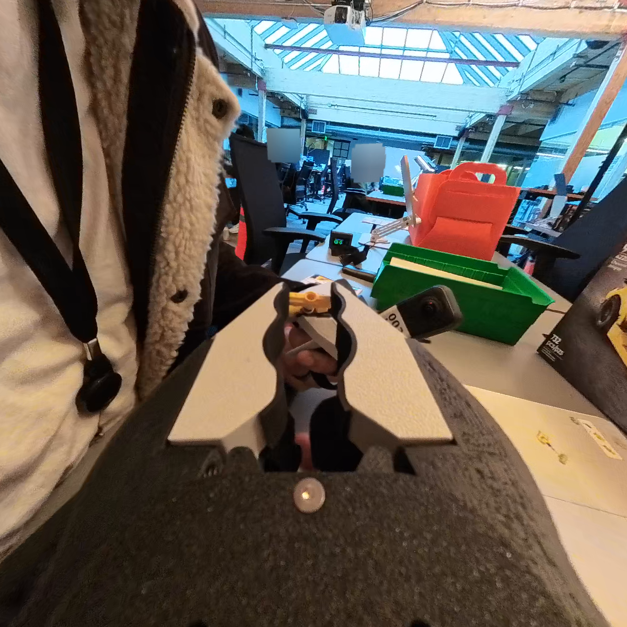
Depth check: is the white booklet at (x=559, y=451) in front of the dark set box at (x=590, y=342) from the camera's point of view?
Yes.

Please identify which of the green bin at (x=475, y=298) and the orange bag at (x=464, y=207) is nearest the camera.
That's the green bin.

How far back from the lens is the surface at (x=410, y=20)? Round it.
About 370 cm.

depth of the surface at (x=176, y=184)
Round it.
The surface at (x=176, y=184) sits about 20 cm away.

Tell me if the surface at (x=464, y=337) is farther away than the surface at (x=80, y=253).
Yes.

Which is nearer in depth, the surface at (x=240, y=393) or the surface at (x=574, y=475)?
The surface at (x=240, y=393), by the look of it.

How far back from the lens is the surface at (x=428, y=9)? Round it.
It's 363 cm away.

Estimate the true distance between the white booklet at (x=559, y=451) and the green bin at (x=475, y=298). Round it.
That's roughly 25 cm.

